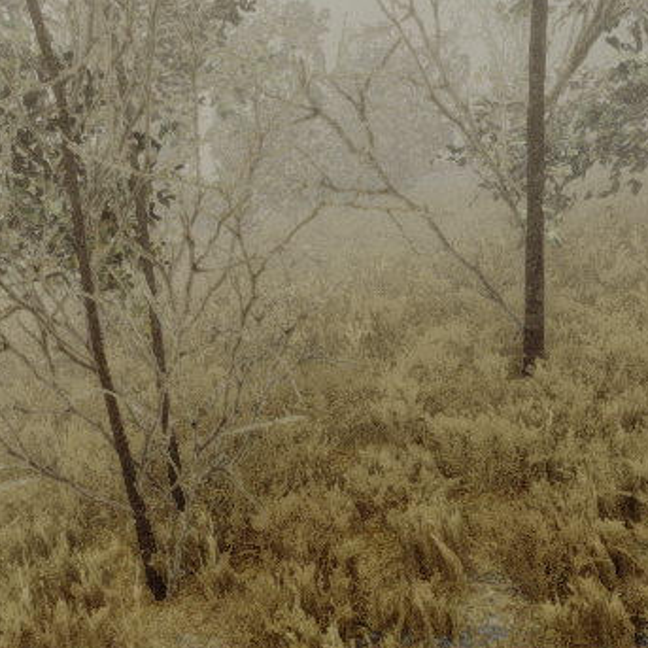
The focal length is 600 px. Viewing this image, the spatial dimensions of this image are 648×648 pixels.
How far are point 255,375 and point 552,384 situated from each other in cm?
324

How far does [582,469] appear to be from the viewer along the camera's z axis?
4.61 m

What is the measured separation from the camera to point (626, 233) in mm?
10866

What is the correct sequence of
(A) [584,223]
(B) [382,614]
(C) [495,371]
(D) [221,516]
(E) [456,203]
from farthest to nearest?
(E) [456,203] → (A) [584,223] → (C) [495,371] → (D) [221,516] → (B) [382,614]

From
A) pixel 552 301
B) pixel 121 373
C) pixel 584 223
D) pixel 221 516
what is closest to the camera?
pixel 221 516

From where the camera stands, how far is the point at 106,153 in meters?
3.96

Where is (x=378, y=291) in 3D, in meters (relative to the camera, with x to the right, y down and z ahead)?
(0.79, -0.51, 9.97)

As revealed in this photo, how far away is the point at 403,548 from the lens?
13.3ft

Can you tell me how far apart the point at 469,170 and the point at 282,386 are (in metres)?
21.4

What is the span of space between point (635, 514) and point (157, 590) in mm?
3297

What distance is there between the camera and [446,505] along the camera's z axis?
4622 millimetres

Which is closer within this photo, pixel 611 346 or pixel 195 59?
pixel 195 59

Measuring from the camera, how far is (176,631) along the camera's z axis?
361 cm

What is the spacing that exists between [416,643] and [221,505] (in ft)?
5.63

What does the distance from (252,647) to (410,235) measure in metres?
12.4

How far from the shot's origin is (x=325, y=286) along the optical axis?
9.80m

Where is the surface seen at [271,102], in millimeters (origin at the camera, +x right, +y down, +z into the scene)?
(-1567, -6050, 16566)

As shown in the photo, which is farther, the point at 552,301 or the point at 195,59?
the point at 552,301

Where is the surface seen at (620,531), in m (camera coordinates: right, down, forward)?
(1.67, 1.21, 3.79)

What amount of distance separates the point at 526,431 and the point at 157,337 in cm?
288

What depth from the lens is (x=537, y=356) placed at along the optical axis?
6.81 meters

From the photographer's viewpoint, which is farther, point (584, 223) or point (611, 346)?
point (584, 223)

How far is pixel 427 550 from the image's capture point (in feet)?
13.2
